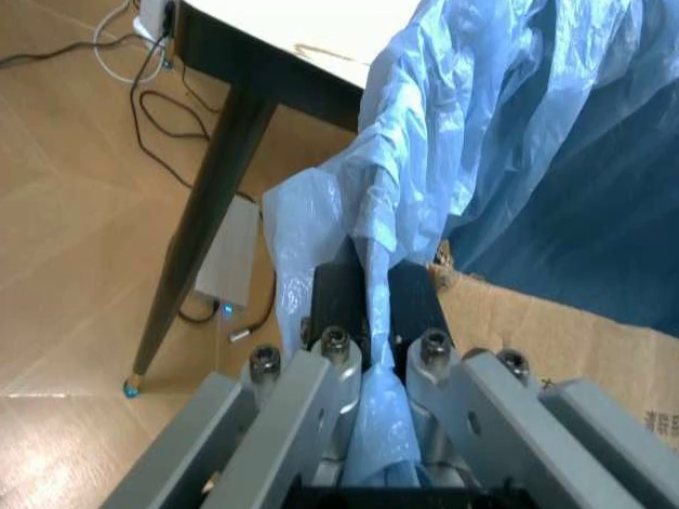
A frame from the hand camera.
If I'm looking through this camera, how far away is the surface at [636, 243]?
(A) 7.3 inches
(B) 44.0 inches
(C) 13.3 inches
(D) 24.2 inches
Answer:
(A) 7.3 inches
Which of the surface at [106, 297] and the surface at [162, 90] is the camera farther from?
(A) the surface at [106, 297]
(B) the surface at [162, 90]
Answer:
(B) the surface at [162, 90]
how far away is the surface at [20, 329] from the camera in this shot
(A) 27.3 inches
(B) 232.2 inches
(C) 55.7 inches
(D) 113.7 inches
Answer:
(A) 27.3 inches
